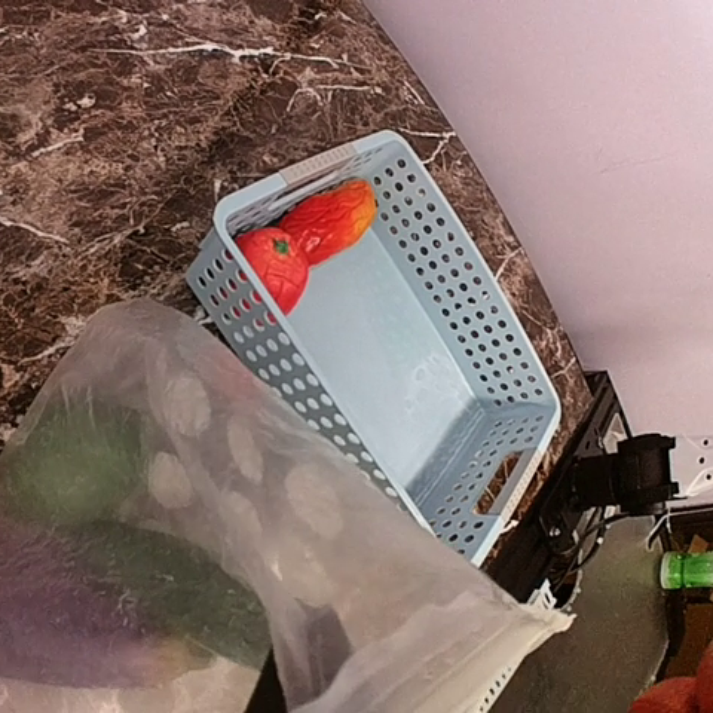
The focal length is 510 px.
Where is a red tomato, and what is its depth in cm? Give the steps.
Pixel: (271, 251)
Opposite edges: (257, 230), (301, 294)
Size in the image = √((301 - 257)² + (294 - 230)²) = 78 px
Actual size ≈ 5.0 cm
Depth = focal length · actual size / size in the image = 510 · 5.0 / 78 = 32.7 cm
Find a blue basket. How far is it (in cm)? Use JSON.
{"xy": [403, 355], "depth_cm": 44.3}
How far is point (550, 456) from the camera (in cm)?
54.3
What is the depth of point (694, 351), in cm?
57.1
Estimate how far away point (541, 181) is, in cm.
62.8
